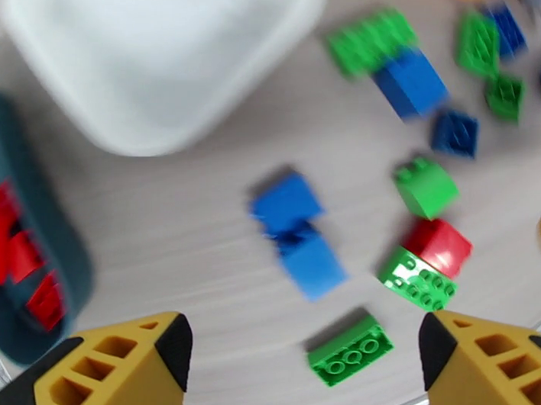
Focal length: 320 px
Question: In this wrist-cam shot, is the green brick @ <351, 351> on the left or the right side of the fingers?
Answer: right

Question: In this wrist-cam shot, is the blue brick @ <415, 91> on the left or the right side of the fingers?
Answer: right

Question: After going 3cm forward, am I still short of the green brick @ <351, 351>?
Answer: yep

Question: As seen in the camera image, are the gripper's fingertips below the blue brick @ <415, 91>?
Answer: yep

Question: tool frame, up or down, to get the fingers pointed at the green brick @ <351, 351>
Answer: down

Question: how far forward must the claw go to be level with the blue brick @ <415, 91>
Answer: 14.9cm

